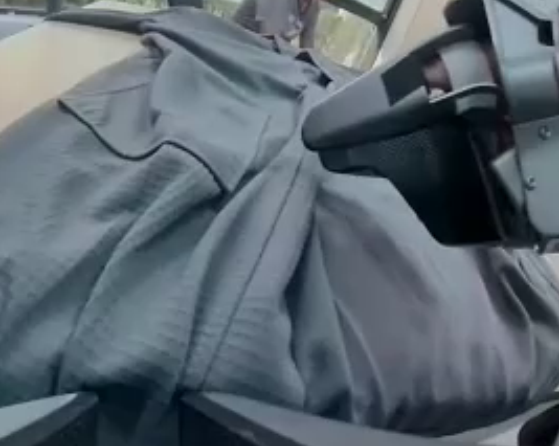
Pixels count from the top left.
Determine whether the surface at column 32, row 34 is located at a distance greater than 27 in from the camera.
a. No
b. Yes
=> a. No
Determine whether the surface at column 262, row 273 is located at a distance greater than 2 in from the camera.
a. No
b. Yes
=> b. Yes
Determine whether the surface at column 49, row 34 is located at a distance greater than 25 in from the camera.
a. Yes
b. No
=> b. No
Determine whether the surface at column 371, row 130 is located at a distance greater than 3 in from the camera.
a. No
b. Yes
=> b. Yes
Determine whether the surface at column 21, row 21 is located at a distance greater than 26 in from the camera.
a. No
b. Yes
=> b. Yes
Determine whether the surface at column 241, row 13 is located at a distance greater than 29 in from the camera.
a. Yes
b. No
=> a. Yes
